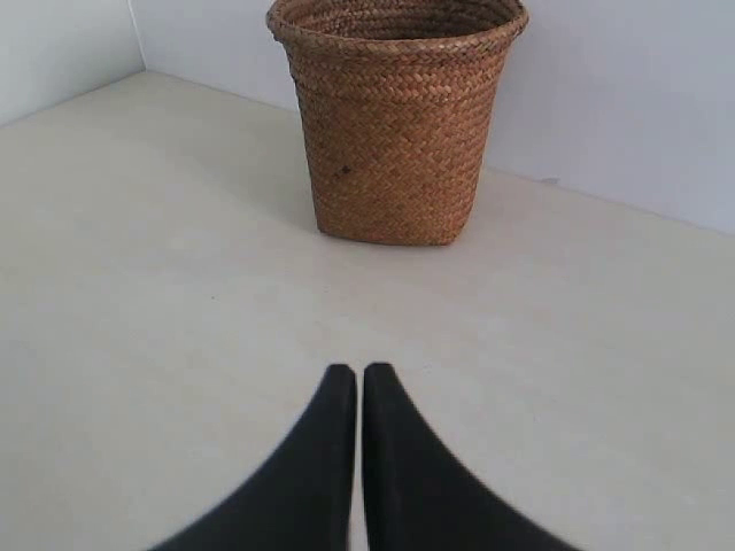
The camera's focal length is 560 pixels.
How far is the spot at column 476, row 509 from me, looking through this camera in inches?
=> 2.7 inches
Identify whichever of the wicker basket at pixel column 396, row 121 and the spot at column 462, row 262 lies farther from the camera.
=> the spot at column 462, row 262
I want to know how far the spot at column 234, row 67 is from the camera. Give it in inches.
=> 38.7 inches
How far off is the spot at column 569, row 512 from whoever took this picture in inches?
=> 15.5 inches
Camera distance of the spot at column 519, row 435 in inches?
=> 17.4 inches
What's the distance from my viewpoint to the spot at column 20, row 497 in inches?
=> 16.4 inches
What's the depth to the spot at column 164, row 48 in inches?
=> 42.3 inches
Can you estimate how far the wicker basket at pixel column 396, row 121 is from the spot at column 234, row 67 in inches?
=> 21.8 inches
